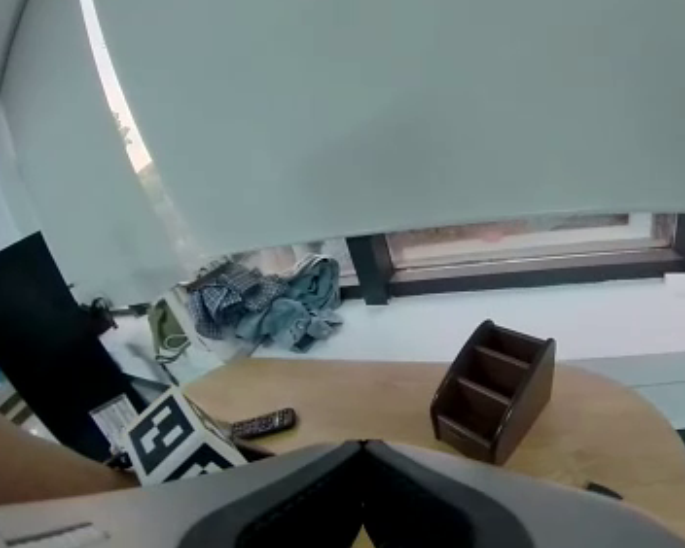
Out of the surface at (584, 276) and the surface at (308, 407), closest to the camera is the surface at (308, 407).
Straight-line distance, the surface at (510, 418) to the surface at (135, 313): 218 centimeters.
In this image, the depth of the surface at (510, 418) is roughly 27 centimeters.
Comparing the surface at (181, 175) and the surface at (454, 284), the smaller distance from the camera belongs to the surface at (454, 284).
Between the surface at (466, 395) and the surface at (135, 313), the one that lies farther from the camera is the surface at (135, 313).
